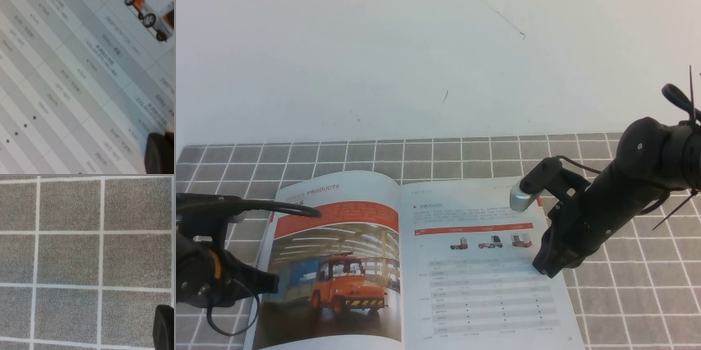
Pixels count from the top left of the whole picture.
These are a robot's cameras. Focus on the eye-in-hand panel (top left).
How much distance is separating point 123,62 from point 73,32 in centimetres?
3.5

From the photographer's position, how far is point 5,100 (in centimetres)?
13.9

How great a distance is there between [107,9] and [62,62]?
4.0 cm

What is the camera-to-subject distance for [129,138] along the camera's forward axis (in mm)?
129

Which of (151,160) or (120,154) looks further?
(120,154)

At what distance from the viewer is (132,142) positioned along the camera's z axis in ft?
0.422

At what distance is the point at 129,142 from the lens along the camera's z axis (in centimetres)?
12.9

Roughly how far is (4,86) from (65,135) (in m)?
0.050

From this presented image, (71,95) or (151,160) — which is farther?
(71,95)

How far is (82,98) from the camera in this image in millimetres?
132

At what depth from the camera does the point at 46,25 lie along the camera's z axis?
0.135 meters

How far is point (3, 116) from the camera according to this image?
14.0 cm

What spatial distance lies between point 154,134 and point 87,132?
0.125ft

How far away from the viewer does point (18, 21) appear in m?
0.137

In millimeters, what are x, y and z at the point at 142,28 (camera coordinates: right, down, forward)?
(31, -33, 128)

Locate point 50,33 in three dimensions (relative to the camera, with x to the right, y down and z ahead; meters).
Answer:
(-0.022, -0.033, 0.135)
